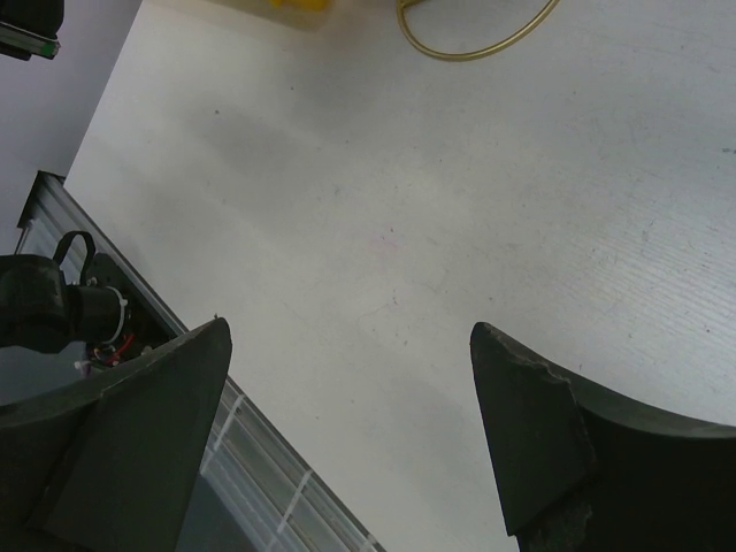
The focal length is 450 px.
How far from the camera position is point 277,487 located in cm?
38.8

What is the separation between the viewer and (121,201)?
0.569 meters

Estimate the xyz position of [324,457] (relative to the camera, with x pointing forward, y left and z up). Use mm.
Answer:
(366, 35, -142)

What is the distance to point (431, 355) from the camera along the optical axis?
0.330 metres

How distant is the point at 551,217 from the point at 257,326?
271 mm

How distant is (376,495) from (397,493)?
0.018m

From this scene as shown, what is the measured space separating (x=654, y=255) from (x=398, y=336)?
177mm

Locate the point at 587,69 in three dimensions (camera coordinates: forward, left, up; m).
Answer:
(0.297, -0.146, 0.142)

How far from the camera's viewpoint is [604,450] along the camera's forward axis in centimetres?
6.7

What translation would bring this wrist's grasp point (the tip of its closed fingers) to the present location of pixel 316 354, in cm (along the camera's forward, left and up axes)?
(23.4, 3.7, -4.4)

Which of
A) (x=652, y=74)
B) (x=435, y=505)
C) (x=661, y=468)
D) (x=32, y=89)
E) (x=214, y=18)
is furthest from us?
(x=32, y=89)

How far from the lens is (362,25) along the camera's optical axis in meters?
0.401

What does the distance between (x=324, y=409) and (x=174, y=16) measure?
52.0 centimetres

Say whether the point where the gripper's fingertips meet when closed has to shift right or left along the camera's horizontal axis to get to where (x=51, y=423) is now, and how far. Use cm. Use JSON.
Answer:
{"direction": "left", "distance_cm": 4.1}

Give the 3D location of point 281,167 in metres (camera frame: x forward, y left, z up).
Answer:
(0.431, 0.083, 0.111)

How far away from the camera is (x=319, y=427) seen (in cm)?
37.3

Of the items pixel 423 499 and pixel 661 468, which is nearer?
pixel 661 468

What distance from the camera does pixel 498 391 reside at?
0.120m

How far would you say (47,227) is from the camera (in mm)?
664

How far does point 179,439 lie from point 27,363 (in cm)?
69.2

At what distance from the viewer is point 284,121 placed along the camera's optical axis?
0.437 metres

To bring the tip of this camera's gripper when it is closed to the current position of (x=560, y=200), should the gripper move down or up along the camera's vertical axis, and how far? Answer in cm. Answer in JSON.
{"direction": "up", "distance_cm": 7.1}

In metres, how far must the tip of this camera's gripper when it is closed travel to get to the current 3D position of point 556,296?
0.191

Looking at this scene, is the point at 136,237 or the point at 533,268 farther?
the point at 136,237

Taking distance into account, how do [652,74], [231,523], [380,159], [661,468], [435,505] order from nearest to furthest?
[661,468] → [652,74] → [435,505] → [380,159] → [231,523]

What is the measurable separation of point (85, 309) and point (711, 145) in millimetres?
550

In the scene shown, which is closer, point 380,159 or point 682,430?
point 682,430
